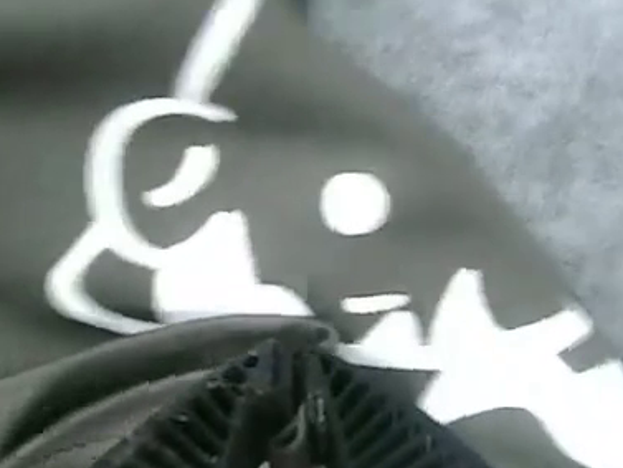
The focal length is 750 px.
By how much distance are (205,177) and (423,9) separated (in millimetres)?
55

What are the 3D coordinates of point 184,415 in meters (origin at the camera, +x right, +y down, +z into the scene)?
(-0.019, 0.027, 0.111)

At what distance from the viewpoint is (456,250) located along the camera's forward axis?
147 mm

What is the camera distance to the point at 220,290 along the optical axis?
0.155 meters

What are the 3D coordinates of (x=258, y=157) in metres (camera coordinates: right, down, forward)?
(-0.011, -0.015, 0.154)

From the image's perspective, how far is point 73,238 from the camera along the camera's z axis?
159mm

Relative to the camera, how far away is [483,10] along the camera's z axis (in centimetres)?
13.4

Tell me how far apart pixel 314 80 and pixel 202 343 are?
0.057 m

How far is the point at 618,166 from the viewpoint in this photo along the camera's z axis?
5.50 inches

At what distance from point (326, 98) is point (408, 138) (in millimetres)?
18

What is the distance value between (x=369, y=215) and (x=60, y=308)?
2.64 inches

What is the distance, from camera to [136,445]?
103mm

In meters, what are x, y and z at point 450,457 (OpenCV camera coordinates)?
(0.019, 0.031, 0.103)

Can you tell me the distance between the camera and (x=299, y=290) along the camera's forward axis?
0.504 feet

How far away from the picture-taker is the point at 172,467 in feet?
0.331

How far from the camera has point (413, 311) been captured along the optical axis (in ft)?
0.488

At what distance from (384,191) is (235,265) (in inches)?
1.36
